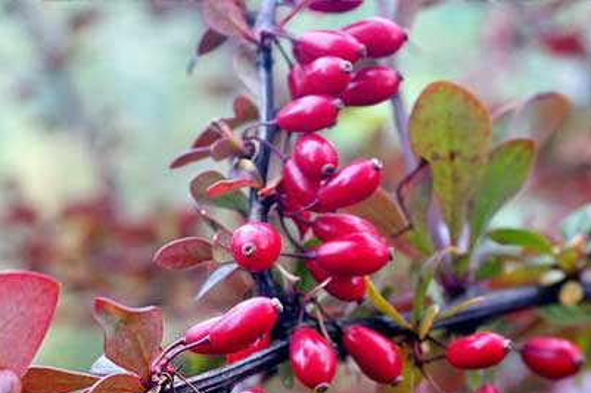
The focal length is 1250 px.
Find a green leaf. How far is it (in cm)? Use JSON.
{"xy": [451, 146], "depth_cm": 15.2}
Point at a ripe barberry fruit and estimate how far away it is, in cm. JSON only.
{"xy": [235, 327], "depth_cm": 12.0}
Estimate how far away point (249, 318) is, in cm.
12.0
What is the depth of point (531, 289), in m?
0.164
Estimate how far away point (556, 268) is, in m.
0.167
